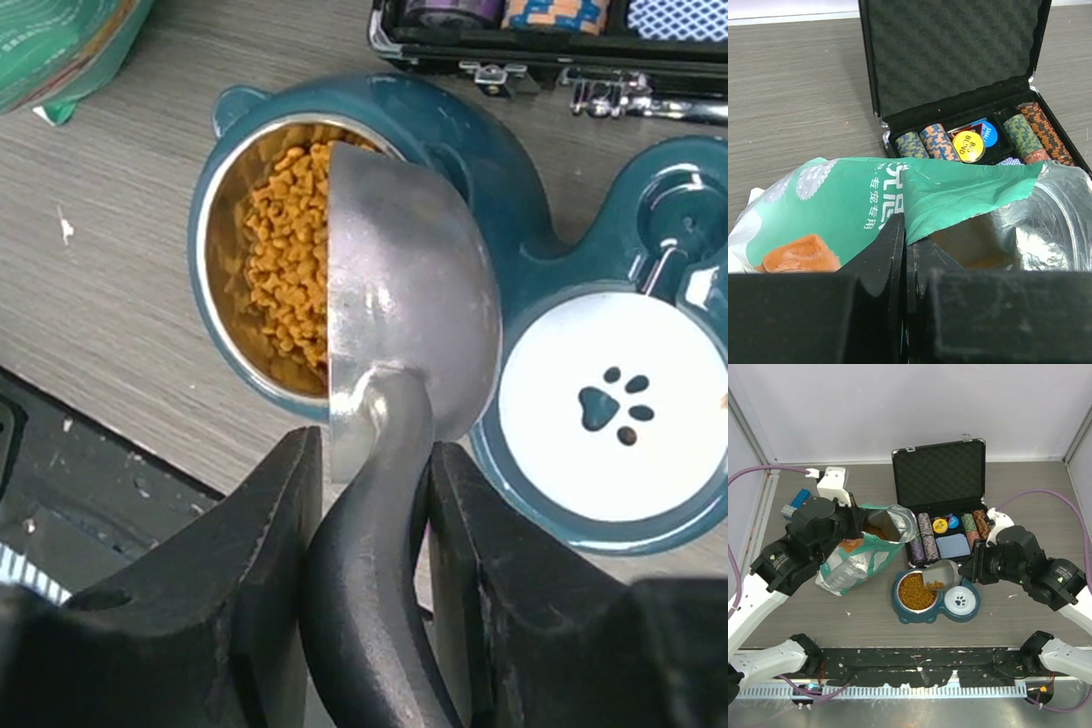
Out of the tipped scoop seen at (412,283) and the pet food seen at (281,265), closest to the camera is the tipped scoop.
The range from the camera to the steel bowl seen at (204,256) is fourteen inches.
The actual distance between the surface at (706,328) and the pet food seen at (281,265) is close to seven inches.
